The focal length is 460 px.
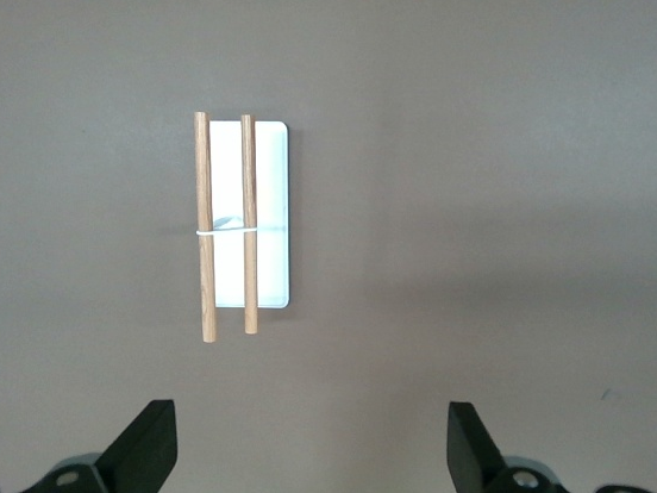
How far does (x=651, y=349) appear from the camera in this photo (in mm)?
620

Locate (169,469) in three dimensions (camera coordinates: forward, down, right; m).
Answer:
(0.148, 0.072, -0.051)

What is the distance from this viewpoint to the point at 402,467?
0.660 metres

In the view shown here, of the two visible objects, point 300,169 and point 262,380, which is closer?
point 300,169

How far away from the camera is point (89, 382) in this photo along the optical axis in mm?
655

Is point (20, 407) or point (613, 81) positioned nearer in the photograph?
point (613, 81)

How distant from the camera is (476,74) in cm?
57.2

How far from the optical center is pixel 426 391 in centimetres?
64.1

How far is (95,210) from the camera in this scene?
61.6cm

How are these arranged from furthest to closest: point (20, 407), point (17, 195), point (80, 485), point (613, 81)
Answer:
point (20, 407) → point (17, 195) → point (613, 81) → point (80, 485)

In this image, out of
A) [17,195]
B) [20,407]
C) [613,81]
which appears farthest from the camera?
[20,407]

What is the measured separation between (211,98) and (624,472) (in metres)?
0.779

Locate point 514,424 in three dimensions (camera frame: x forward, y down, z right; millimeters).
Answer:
(644, 254, 266)

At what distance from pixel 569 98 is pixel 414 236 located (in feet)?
0.851

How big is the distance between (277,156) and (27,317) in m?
0.414

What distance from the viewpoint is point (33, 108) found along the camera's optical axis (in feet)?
1.961

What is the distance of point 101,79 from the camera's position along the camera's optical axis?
589 mm

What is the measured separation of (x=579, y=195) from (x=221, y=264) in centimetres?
47.7

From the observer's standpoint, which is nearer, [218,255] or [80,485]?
[80,485]

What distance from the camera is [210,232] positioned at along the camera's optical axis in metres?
0.487

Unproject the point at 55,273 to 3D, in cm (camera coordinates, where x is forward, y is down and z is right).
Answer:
(63.1, 3.7, -37.1)

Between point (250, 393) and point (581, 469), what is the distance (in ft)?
1.618

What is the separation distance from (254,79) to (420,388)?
469 mm
